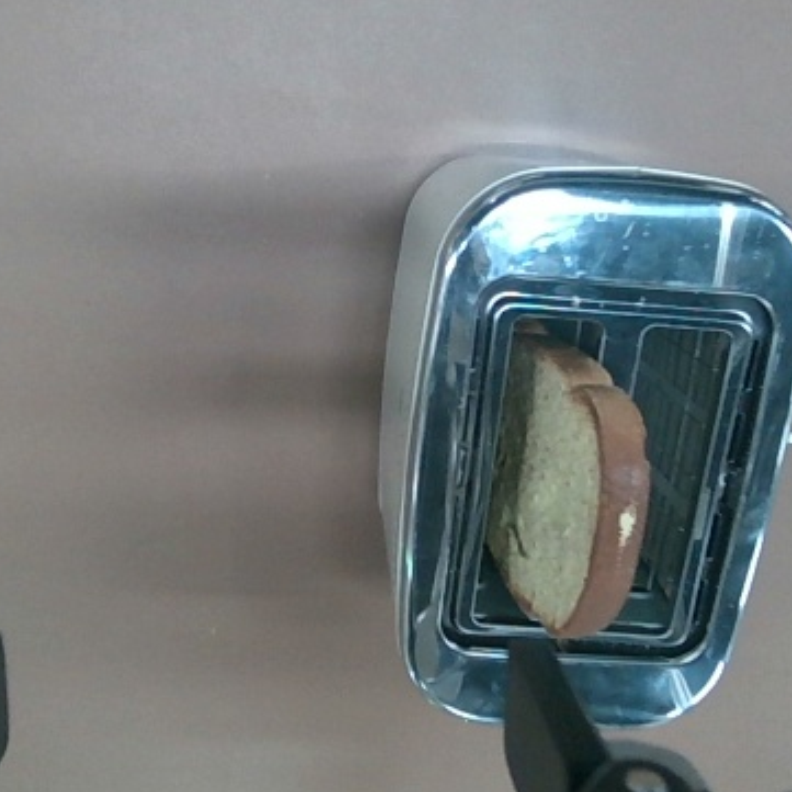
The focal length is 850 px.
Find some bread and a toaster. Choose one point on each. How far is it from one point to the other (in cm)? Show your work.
Bread: pixel (567, 516), depth: about 32.1 cm
Toaster: pixel (674, 275), depth: about 32.9 cm
Gap in the image plane: about 10.2 cm
Depth gap = 32.9 - 32.1 = 0.8 cm
Total distance = sqrt(gap in the image plane^2 + depth gap^2) = sqrt(10.2^2 + 0.8^2) = 10.2 cm
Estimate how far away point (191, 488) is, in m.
0.553
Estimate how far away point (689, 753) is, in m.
0.605
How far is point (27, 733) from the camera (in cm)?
60.4
